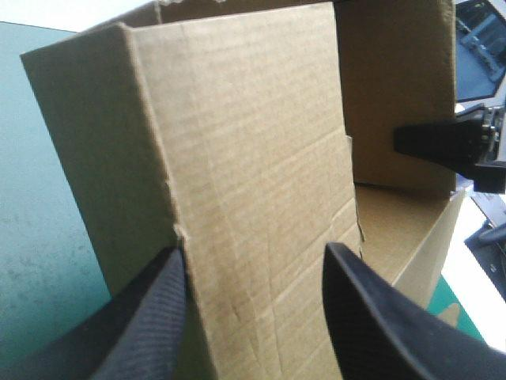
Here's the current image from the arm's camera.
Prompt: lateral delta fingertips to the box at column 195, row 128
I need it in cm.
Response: I need to move sideways to line up with the box at column 195, row 128, and the move is 1.8 cm to the left.

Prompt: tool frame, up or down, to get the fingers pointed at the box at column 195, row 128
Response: In the end effector's frame, the vertical direction toward the box at column 195, row 128 is up.

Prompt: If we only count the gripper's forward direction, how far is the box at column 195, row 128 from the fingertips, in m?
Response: The forward distance from the fingertips along the approach axis to the box at column 195, row 128 is 0.015 m.

